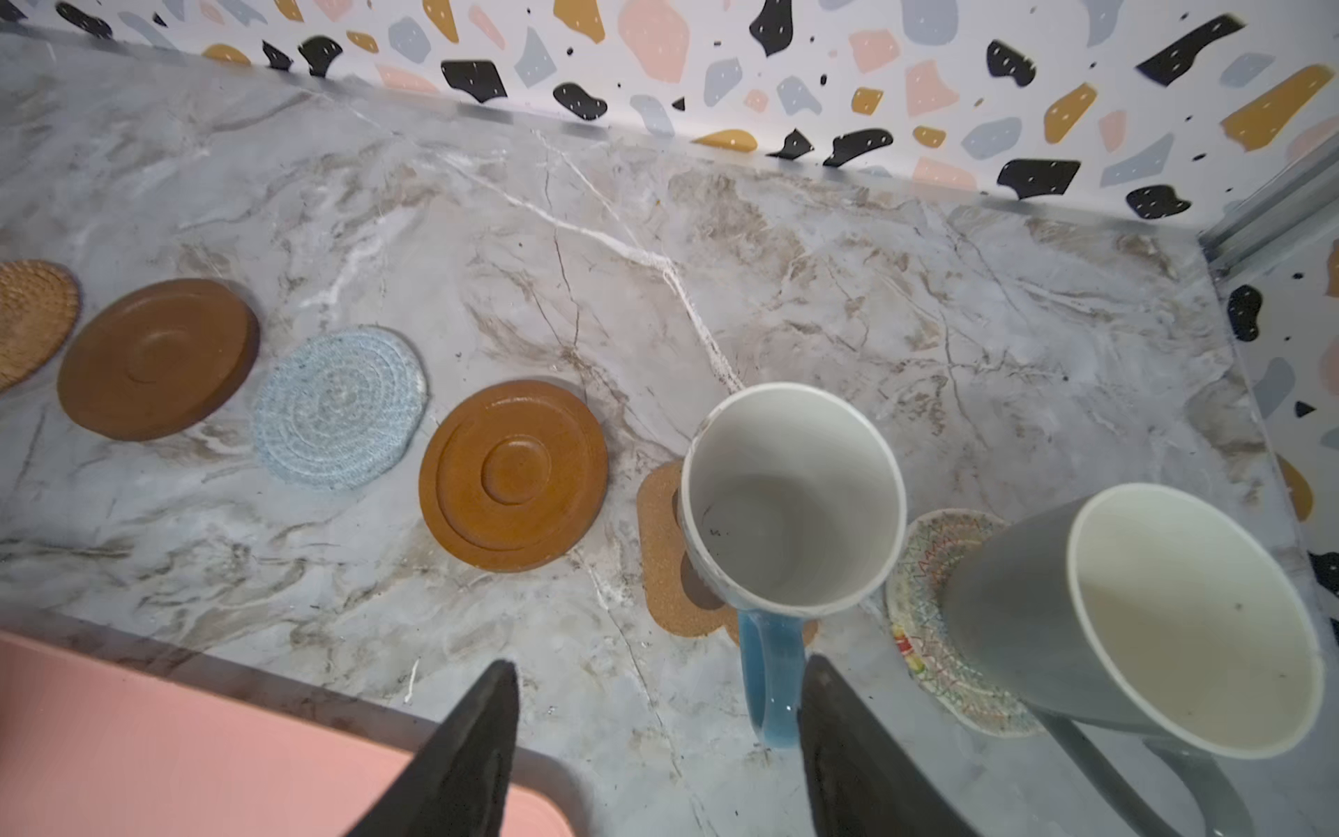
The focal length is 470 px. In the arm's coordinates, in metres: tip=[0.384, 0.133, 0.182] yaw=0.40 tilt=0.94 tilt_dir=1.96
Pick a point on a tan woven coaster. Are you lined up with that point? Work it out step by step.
Tan woven coaster: at (685, 608)
Spot straight below the gripper: (653, 675)
Gap right in the picture: about 0.018 m
Gap up in the picture: about 0.029 m
Picture right, in the arm's axes = (cos(yaw), sin(yaw)) = (cos(0.40), sin(0.40)) = (0.921, 0.389)
Picture up, in the arm's axes = (-sin(yaw), cos(yaw)) = (-0.389, 0.921)
Move = gap right * picture right + gap up * picture up = 0.018 * (0.921, 0.389) + 0.029 * (-0.389, 0.921) = (0.005, 0.034) m
Target = tip + move = (0.384, 0.133) + (0.005, 0.034) = (0.389, 0.167) m
Length of the move = sqrt(0.005^2 + 0.034^2) = 0.034 m
Lined up (within 0.02 m)? 0.034 >= 0.02, so no
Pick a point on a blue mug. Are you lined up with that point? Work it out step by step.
Blue mug: at (830, 486)
Spot straight below the gripper: (653, 675)
Gap right in the picture: about 0.081 m
Gap up in the picture: about 0.072 m
Picture right, in the arm's axes = (cos(yaw), sin(yaw)) = (cos(0.40), sin(0.40)) = (0.921, 0.389)
Picture up, in the arm's axes = (-sin(yaw), cos(yaw)) = (-0.389, 0.921)
Move = gap right * picture right + gap up * picture up = 0.081 * (0.921, 0.389) + 0.072 * (-0.389, 0.921) = (0.047, 0.098) m
Target = tip + move = (0.384, 0.133) + (0.047, 0.098) = (0.431, 0.231) m
Length of the move = sqrt(0.047^2 + 0.098^2) = 0.109 m
Lined up (within 0.02 m)? 0.109 >= 0.02, so no
